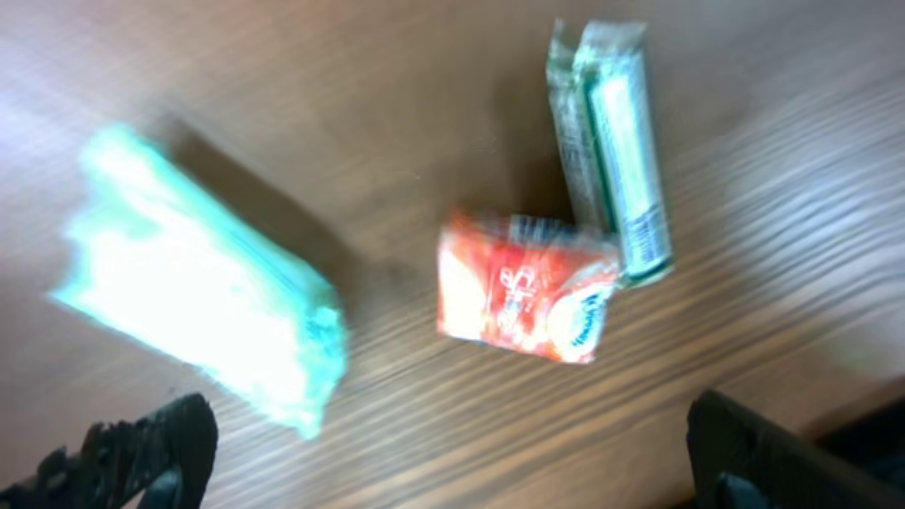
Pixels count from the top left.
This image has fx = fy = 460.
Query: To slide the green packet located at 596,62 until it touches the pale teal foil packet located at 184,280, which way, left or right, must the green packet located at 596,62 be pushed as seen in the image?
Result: left
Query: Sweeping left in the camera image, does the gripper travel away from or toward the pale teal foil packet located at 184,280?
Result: toward
